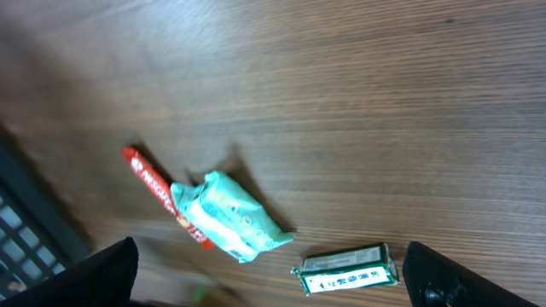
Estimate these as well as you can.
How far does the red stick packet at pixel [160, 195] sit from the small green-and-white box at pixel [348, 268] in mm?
About 215 millimeters, straight-line.
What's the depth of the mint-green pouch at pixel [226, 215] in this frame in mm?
About 269 millimeters.
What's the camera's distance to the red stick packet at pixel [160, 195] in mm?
The red stick packet at pixel [160, 195] sits about 313 millimeters away.
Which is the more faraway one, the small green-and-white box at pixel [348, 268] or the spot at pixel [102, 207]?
I think the spot at pixel [102, 207].
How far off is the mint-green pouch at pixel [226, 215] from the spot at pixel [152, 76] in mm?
Around 146 millimeters, point to point.
